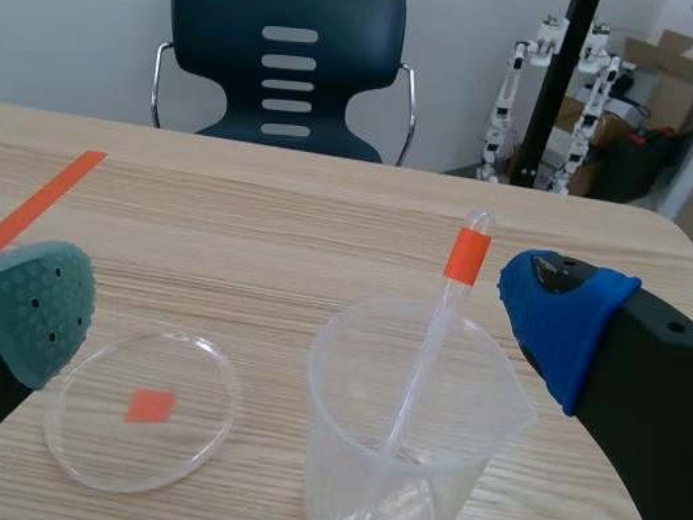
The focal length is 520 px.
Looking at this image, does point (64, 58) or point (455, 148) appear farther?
point (455, 148)

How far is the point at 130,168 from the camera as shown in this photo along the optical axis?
17.51 inches

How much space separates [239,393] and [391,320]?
11.7cm

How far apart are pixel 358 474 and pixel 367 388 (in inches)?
2.11

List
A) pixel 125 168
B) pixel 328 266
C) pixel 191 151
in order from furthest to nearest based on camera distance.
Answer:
pixel 191 151
pixel 125 168
pixel 328 266

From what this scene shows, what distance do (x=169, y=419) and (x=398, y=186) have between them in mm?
296

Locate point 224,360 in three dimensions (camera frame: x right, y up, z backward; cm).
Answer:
(-7.0, -5.8, -29.6)

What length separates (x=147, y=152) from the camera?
469 mm

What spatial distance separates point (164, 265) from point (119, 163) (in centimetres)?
15.1

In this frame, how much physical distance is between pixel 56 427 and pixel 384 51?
0.94 metres

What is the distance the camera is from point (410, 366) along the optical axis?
218mm

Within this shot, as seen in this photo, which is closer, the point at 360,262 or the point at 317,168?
the point at 360,262

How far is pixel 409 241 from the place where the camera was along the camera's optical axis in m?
0.41

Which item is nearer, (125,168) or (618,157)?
(125,168)

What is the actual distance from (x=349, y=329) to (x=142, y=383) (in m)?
0.14

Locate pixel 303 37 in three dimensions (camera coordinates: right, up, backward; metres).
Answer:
(-0.090, 0.461, -1.052)

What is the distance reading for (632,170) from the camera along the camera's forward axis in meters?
1.79

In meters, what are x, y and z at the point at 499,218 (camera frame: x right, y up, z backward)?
(0.137, 0.037, -0.457)

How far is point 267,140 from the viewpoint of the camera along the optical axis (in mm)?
1170

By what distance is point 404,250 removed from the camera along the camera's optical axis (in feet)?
1.31

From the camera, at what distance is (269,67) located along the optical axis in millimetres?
1067

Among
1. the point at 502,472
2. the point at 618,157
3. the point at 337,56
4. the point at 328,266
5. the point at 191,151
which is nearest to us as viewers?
the point at 502,472

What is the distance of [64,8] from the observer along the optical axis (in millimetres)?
1165
